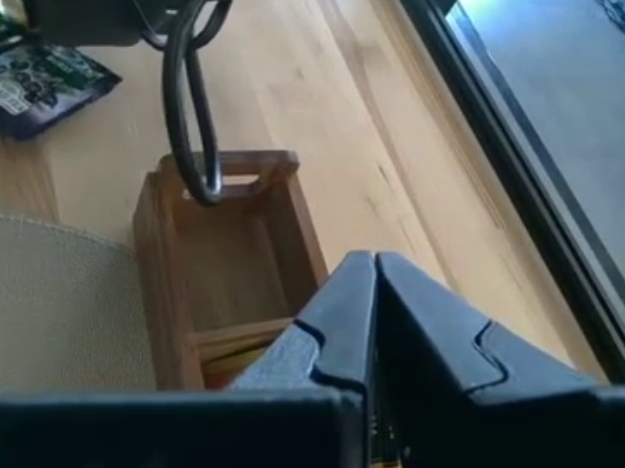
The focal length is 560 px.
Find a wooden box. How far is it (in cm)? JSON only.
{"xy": [218, 254], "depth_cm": 30.3}
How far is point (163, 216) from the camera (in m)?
0.253
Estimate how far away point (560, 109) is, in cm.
209.4
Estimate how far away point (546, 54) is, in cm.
228.1
